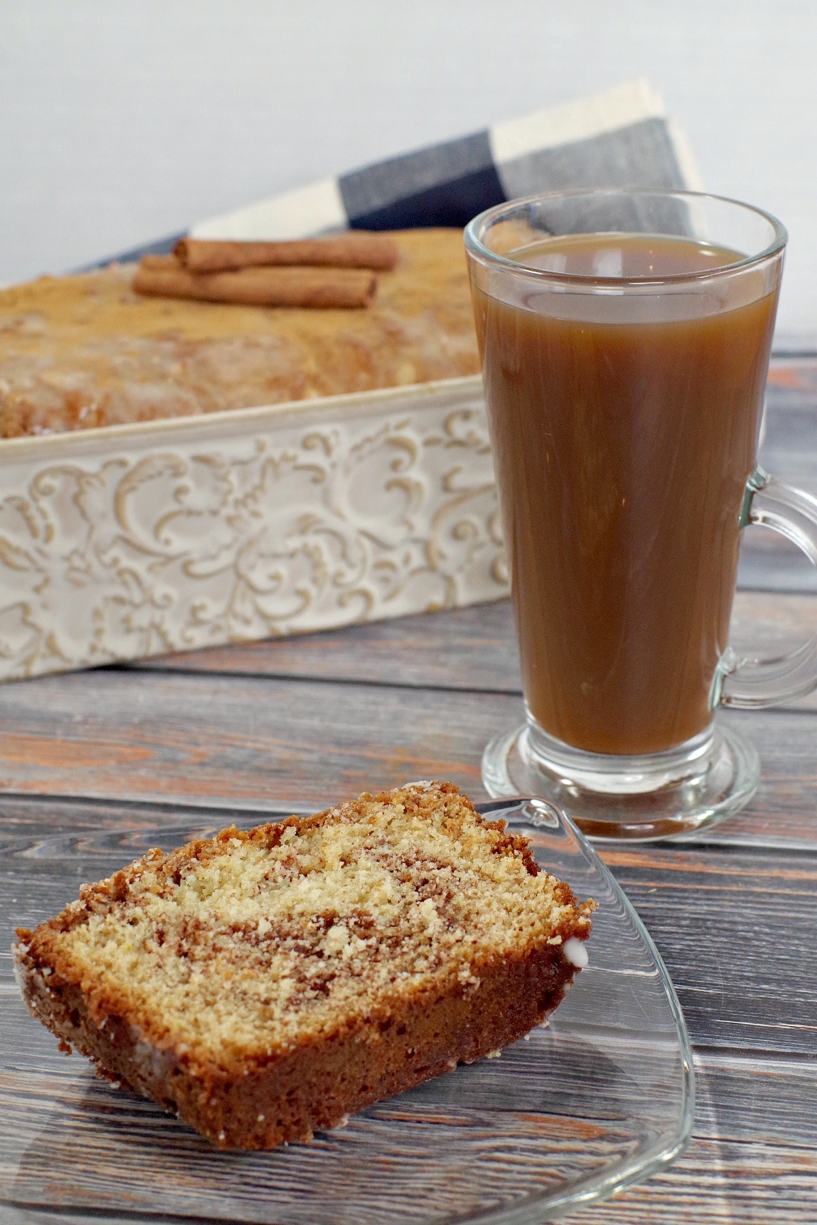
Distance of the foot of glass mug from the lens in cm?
47 cm
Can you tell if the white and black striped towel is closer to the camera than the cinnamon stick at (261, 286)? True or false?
False
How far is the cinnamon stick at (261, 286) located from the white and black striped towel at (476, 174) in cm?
14 cm
